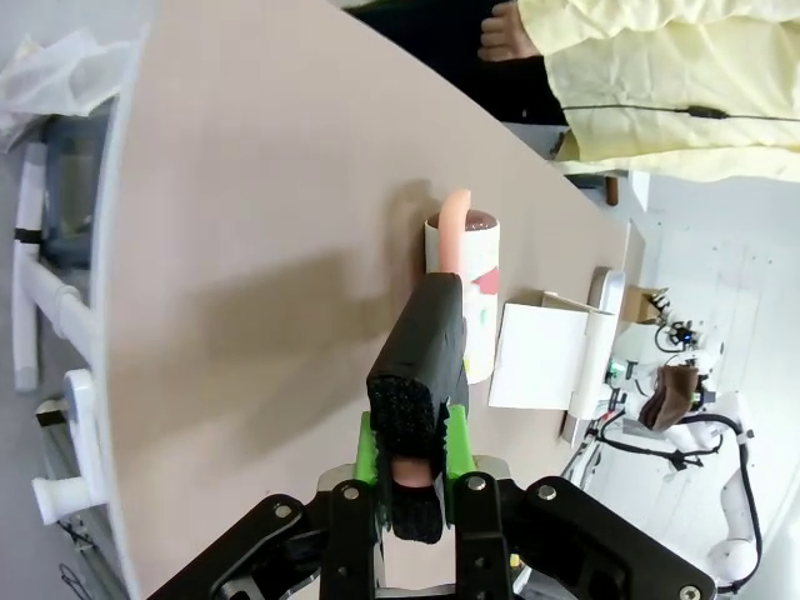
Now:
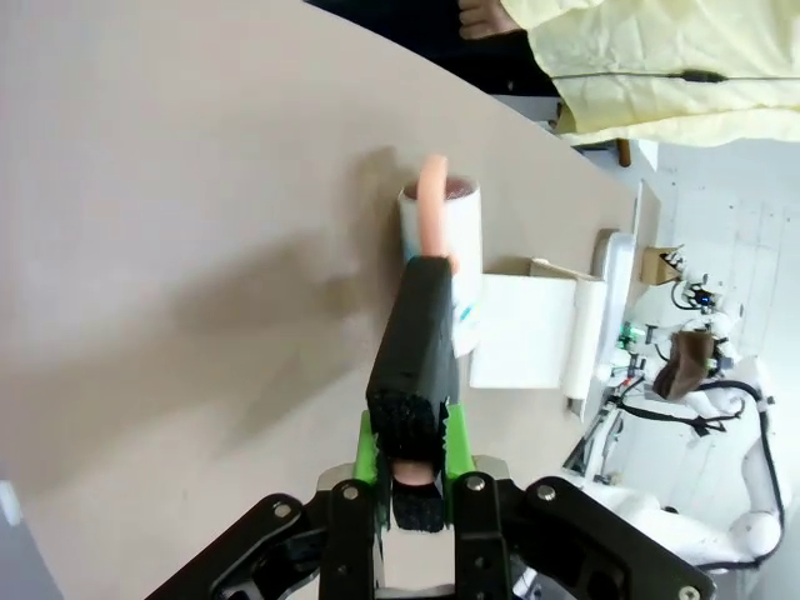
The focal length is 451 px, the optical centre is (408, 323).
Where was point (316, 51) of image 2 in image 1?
[407, 98]
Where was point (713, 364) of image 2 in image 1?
[696, 397]
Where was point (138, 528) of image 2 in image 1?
[221, 518]
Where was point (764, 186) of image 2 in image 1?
[748, 228]
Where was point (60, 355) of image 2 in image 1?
[184, 348]
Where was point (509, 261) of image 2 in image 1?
[526, 293]
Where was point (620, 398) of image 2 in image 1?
[600, 431]
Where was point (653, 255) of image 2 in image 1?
[636, 294]
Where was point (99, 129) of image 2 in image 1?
[242, 143]
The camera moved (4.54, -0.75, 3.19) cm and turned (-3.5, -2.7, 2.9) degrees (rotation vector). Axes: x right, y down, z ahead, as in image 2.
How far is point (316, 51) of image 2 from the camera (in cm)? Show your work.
Same point in image 1: (407, 98)
Lens distortion: too large to triangulate
Depth: about 18.0 cm
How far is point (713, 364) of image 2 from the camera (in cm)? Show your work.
Same point in image 1: (696, 397)
Lens distortion: too large to triangulate
Depth: about 84.8 cm
